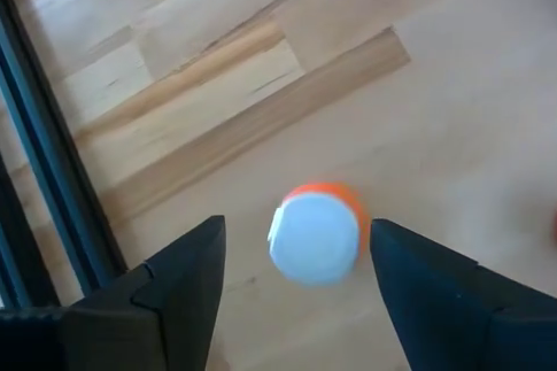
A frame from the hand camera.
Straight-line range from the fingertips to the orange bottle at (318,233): 6 millimeters.
